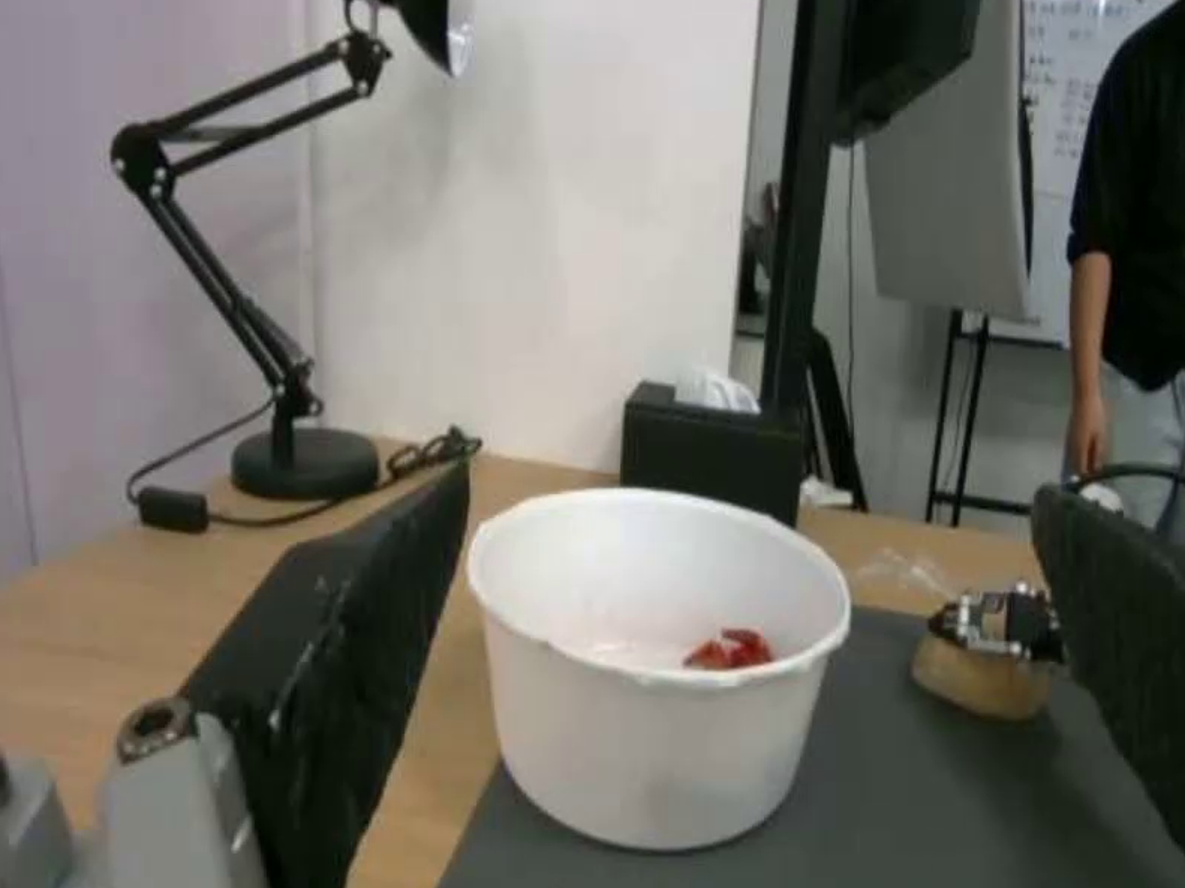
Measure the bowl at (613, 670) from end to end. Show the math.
Actual size ≈ 18.5 cm
Edge pixels: (490, 670), (824, 670)
Size in the image = 824 − 490 = 334 px
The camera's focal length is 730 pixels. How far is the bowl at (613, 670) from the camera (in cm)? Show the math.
Distance = focal length × actual size / size in the image = 730 × 18.5 / 334 = 40.4 cm
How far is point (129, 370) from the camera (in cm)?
95.0
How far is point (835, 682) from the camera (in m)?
0.555
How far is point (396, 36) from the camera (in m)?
0.867
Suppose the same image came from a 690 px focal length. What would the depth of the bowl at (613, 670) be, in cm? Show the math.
Distance = focal length × actual size / size in the image = 690 × 18.5 / 334 = 38.2 cm
